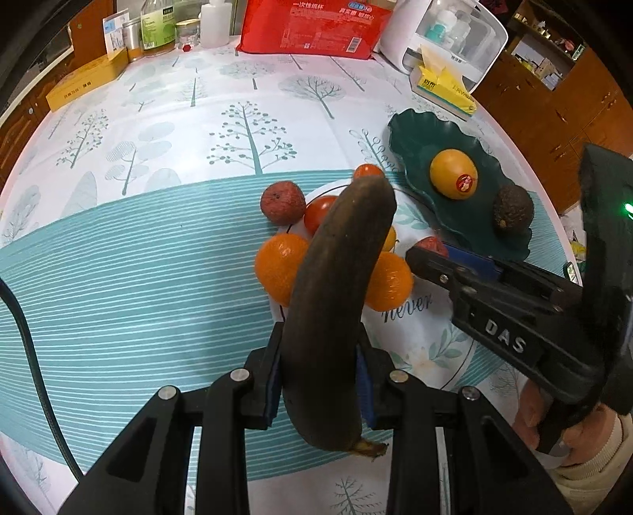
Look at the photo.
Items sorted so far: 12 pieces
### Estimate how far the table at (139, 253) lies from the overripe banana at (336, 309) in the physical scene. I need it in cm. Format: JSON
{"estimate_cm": 15.4}

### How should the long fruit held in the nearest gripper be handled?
Grip it gently and evenly, since squeezing too hard could crush it.

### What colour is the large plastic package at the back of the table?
The large package is mostly red.

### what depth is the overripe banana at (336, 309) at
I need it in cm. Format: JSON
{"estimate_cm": 8.6}

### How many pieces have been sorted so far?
12 pieces

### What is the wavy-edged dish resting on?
The table

